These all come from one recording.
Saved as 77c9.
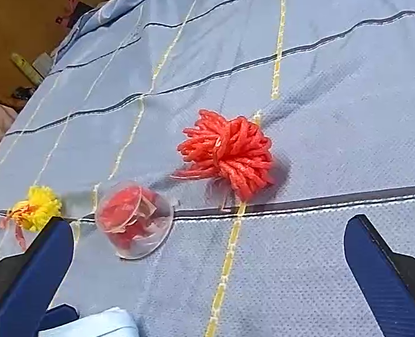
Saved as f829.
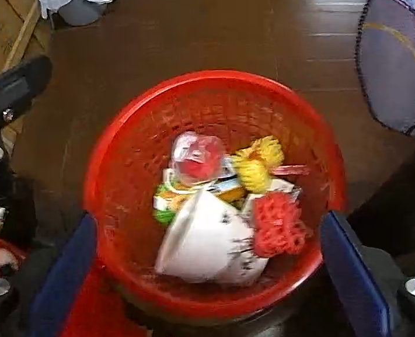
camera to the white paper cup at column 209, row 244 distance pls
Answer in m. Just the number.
0.300

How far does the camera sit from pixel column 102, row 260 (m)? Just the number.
0.269

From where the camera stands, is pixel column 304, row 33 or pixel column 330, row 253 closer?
pixel column 330, row 253

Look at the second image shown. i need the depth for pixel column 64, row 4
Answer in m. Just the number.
0.987

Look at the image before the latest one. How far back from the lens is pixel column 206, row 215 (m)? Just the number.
0.237

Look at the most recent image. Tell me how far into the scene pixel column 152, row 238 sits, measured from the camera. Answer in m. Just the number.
0.378

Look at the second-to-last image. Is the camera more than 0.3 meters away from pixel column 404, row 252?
no

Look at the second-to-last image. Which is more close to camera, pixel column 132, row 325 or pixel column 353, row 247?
pixel column 353, row 247

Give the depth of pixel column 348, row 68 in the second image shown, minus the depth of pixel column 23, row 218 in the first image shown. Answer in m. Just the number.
0.667

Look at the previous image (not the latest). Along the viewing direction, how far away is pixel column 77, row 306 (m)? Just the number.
0.247

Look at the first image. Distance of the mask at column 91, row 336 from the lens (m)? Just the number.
0.187

